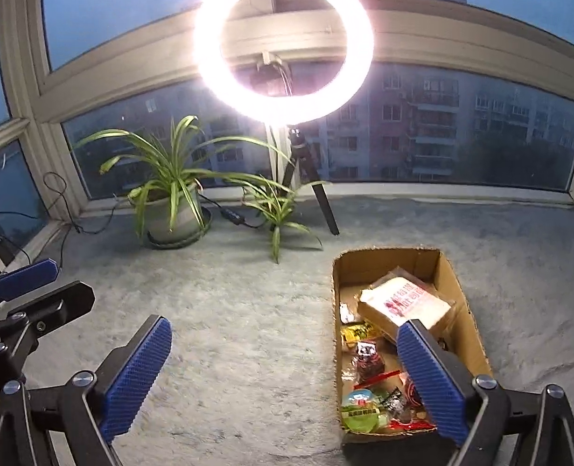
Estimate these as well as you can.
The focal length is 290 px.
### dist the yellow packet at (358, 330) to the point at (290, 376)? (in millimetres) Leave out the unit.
106

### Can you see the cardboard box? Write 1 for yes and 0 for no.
1

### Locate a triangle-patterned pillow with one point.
not in frame

